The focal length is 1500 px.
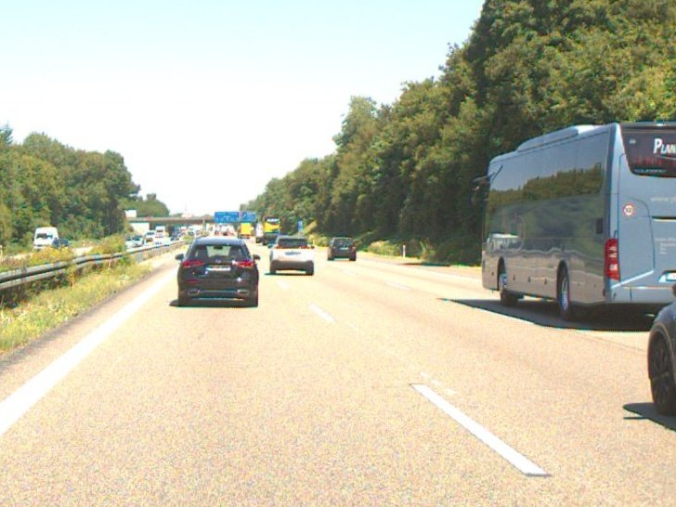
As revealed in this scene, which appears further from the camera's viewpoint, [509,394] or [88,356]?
[88,356]

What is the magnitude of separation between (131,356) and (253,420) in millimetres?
6718

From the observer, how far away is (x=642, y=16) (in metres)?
69.7

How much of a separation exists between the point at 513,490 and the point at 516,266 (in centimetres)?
2487

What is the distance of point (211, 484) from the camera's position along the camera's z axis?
9.33 m

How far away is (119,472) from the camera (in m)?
9.84

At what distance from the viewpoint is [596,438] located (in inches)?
461

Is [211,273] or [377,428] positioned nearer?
[377,428]

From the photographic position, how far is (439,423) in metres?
12.6

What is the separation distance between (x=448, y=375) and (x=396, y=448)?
5.93 metres

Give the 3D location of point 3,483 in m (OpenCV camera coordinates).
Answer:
(-2.08, 1.36, 9.23)

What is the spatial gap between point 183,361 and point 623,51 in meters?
50.8

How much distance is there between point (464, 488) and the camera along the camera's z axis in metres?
9.27

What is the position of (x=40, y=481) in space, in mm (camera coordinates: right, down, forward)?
(-1881, 1373, 9404)

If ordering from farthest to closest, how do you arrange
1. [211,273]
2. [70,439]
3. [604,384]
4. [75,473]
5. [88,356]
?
1. [211,273]
2. [88,356]
3. [604,384]
4. [70,439]
5. [75,473]

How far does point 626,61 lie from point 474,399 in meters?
53.5

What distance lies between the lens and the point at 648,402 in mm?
14425

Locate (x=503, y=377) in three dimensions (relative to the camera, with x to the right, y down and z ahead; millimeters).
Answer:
(1833, 1308, 16837)

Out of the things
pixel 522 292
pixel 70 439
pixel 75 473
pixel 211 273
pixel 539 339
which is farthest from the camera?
pixel 522 292

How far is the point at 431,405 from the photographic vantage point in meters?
13.9

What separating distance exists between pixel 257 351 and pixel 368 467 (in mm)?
9907

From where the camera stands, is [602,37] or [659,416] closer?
[659,416]

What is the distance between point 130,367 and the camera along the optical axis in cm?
1745
